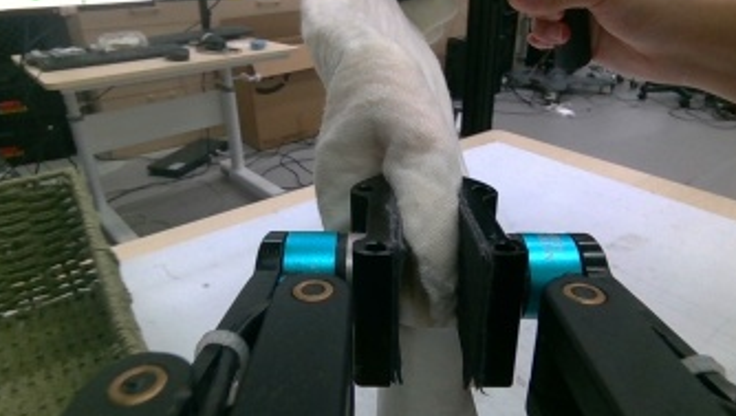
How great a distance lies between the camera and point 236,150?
7.104ft

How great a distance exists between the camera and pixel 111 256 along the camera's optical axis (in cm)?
28.2

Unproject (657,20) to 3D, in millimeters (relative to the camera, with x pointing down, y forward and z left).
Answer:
(-110, 273, -170)

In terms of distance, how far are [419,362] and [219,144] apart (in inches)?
102.46

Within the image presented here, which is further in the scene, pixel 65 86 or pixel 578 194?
pixel 65 86

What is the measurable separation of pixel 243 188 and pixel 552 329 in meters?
2.222

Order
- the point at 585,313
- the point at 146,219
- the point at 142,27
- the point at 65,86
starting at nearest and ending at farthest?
the point at 585,313
the point at 65,86
the point at 146,219
the point at 142,27

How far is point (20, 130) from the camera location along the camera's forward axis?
240.9 centimetres

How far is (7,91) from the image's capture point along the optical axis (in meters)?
2.300

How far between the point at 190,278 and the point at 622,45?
40.9 cm

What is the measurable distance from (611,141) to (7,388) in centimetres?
289.3

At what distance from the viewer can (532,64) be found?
11.797 ft

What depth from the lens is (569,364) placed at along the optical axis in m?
0.064

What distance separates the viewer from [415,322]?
0.313ft

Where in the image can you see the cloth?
(391, 139)

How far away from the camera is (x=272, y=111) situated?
2560 millimetres

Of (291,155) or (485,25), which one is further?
(291,155)

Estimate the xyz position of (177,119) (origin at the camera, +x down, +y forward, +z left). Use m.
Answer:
(-0.369, 1.992, 0.795)
